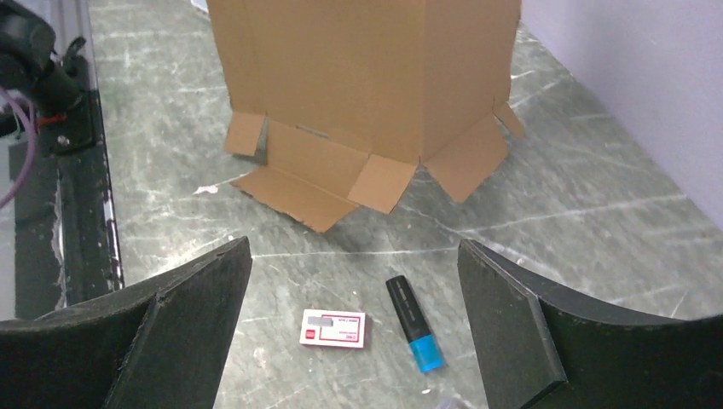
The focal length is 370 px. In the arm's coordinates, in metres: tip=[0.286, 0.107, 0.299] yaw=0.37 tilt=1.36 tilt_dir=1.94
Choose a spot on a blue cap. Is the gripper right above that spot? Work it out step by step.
Blue cap: pixel (428, 357)
Spot straight below the gripper: (366, 344)
Gap right in the picture: about 0.065 m
Gap up in the picture: about -0.015 m
Picture right, in the arm's axes = (cos(yaw), sin(yaw)) = (cos(0.37), sin(0.37)) = (0.932, 0.362)
Picture up, in the arm's axes = (-sin(yaw), cos(yaw)) = (-0.362, 0.932)
Move = gap right * picture right + gap up * picture up = 0.065 * (0.932, 0.362) + (-0.015) * (-0.362, 0.932) = (0.066, 0.010) m
Goal = tip + move = (0.286, 0.107) + (0.066, 0.010) = (0.352, 0.117) m
Distance to move = sqrt(0.066^2 + 0.010^2) = 0.067 m
Lined up (within 0.02 m)? 0.067 >= 0.02, so no
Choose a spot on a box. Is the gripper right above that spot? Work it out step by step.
Box: pixel (375, 72)
Spot straight below the gripper: (366, 344)
Gap right in the picture: about 0.010 m
Gap up in the picture: about 0.212 m
Picture right, in the arm's axes = (cos(yaw), sin(yaw)) = (cos(0.37), sin(0.37)) = (0.932, 0.362)
Picture up, in the arm's axes = (-sin(yaw), cos(yaw)) = (-0.362, 0.932)
Move = gap right * picture right + gap up * picture up = 0.010 * (0.932, 0.362) + 0.212 * (-0.362, 0.932) = (-0.067, 0.201) m
Goal = tip + move = (0.286, 0.107) + (-0.067, 0.201) = (0.219, 0.308) m
Distance to move = sqrt((-0.067)^2 + 0.201^2) = 0.212 m
Lined up (within 0.02 m)? 0.212 >= 0.02, so no
